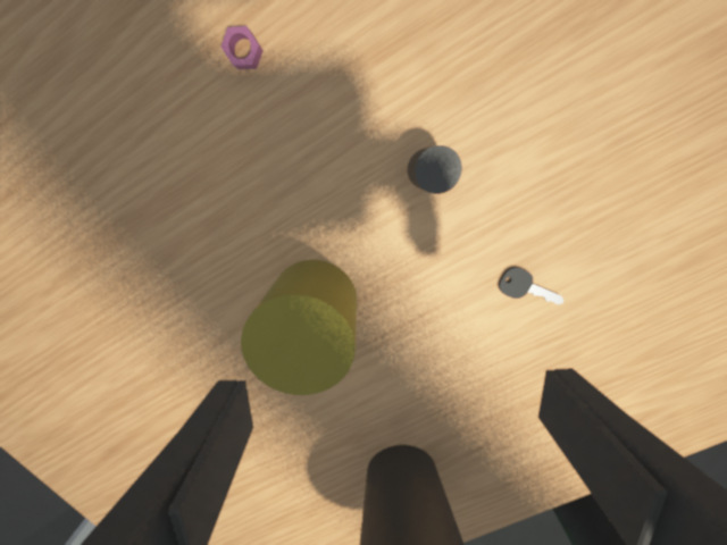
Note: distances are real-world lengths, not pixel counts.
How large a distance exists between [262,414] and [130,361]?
0.097 meters

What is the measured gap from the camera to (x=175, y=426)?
0.800 ft

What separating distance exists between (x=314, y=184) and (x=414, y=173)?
0.060 metres

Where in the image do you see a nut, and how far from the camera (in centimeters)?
[231,44], 16.4 centimeters

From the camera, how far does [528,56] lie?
17.0 cm

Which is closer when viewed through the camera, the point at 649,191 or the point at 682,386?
the point at 649,191

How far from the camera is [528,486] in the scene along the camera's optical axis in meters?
0.263

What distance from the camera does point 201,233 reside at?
19.9cm

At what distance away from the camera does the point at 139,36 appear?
16.7 centimetres

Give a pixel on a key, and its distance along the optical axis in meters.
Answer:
(524, 285), 0.206 meters

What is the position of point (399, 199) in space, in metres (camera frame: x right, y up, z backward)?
(0.021, 0.042, -0.193)

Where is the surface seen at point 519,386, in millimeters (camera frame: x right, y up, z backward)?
(110, -80, -233)

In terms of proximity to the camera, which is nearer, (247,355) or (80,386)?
(247,355)

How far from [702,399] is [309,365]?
0.925 feet

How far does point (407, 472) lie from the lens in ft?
0.734

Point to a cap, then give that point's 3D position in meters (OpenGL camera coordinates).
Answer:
(435, 169), at (0.034, 0.049, -0.158)

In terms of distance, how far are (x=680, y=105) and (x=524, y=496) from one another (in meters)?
0.286

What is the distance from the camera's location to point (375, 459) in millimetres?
248

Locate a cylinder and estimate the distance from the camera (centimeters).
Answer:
[303,329], 15.5 centimeters

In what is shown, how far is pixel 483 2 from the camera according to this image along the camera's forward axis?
6.41 inches
